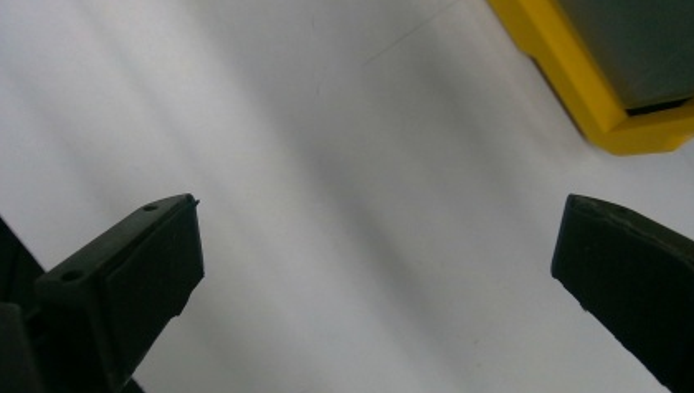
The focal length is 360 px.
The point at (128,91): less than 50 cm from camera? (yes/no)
Yes.
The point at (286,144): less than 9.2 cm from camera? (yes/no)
No.
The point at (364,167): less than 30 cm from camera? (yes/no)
Yes.
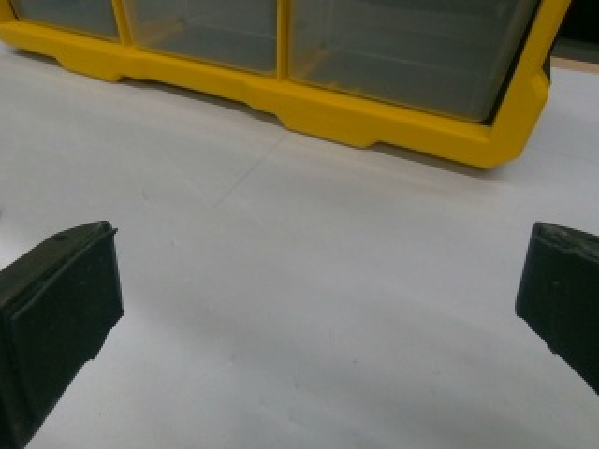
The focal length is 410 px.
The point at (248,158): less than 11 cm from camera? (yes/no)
No.
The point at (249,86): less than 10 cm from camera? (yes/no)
No.
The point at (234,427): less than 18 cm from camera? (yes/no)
Yes.
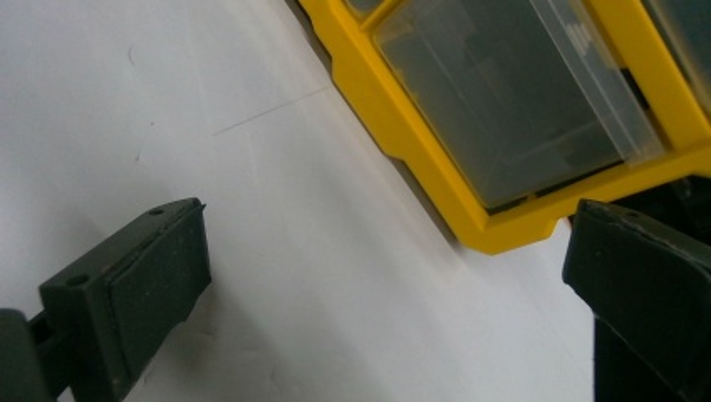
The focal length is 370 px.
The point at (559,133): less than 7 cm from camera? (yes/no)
No.
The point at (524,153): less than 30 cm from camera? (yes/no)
Yes.
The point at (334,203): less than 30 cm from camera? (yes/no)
Yes.
